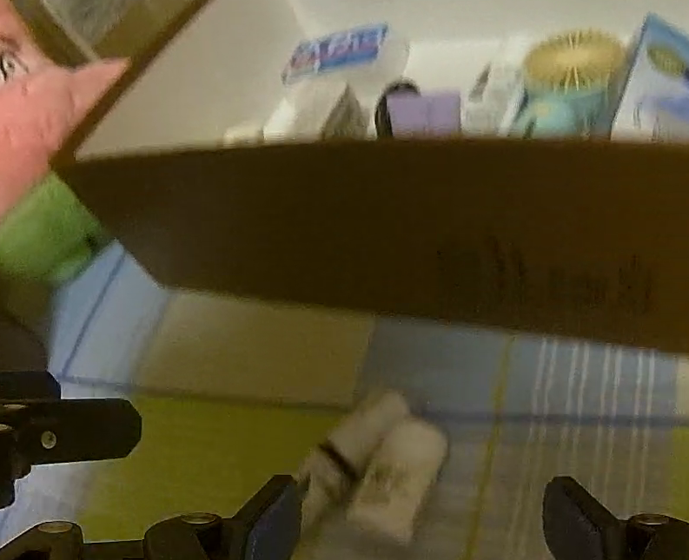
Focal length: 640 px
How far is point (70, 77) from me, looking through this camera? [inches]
17 in

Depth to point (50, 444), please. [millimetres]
175 mm

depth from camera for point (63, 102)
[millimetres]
408 mm

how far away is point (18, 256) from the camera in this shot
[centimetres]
42 cm

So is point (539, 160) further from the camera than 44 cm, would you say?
no

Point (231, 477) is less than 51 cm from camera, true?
yes

